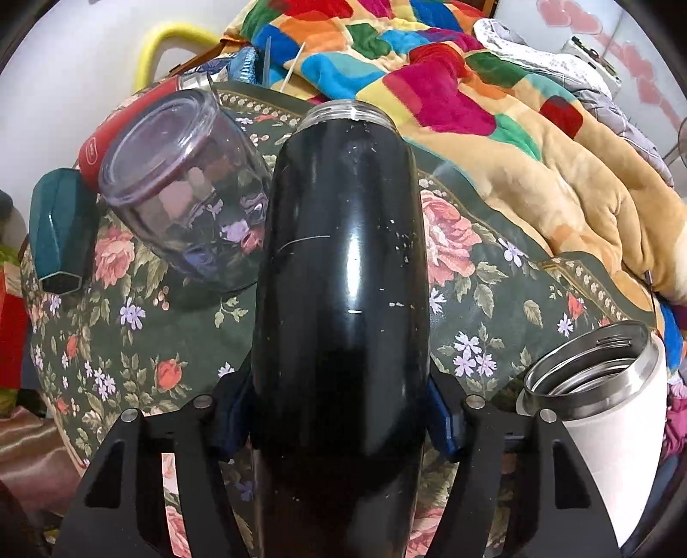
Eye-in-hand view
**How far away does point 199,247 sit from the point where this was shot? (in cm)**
9.5 centimetres or so.

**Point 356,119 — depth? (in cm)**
Around 8.6 centimetres.

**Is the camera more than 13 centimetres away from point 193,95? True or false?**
False.

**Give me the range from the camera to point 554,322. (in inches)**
Approximately 4.7 inches.

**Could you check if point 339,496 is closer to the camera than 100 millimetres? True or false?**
True.

